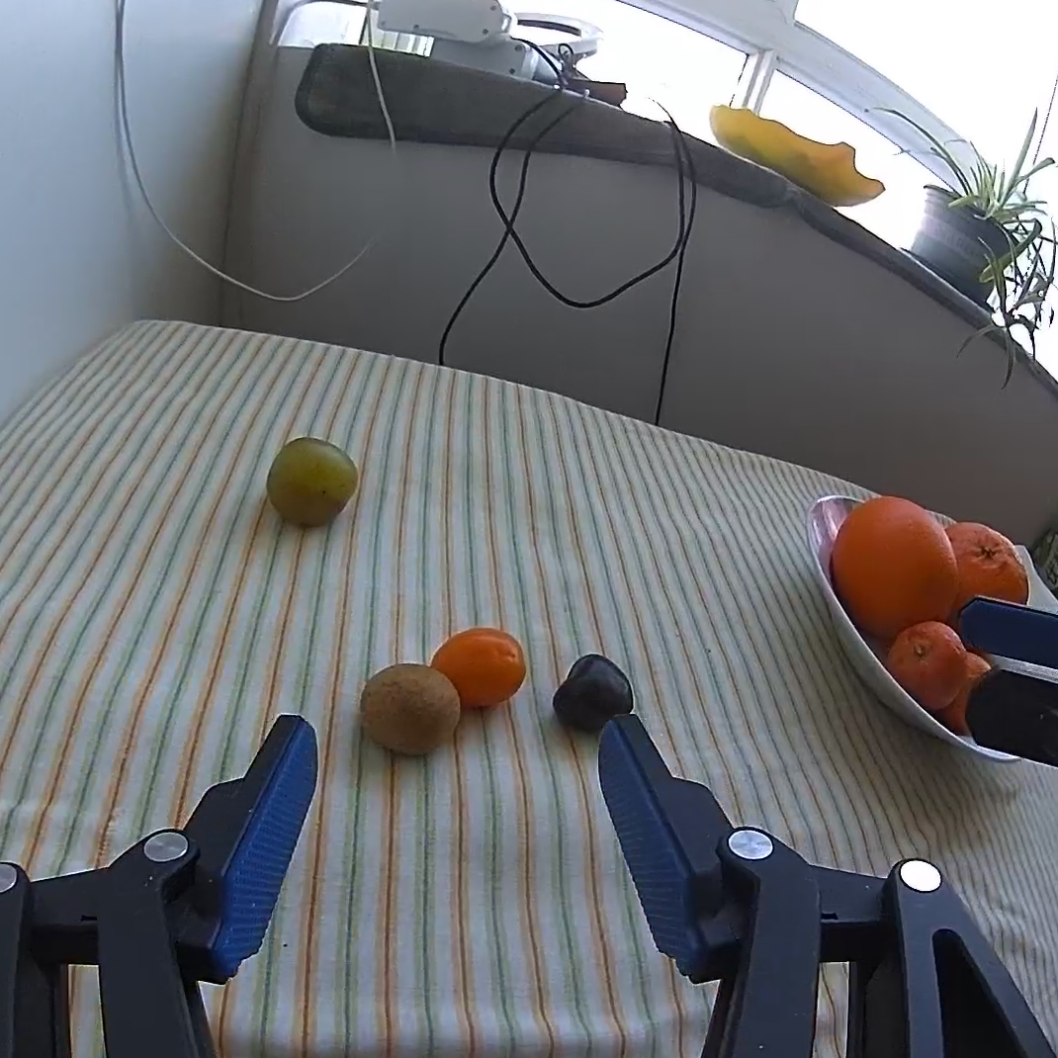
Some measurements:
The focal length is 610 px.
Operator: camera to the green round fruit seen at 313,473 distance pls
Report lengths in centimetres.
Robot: 21.1 centimetres.
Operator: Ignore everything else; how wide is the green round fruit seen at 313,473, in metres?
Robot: 0.031 metres.
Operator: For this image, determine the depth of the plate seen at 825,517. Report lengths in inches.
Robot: 10.7 inches.
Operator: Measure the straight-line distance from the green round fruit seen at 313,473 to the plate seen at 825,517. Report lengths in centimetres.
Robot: 24.7 centimetres.
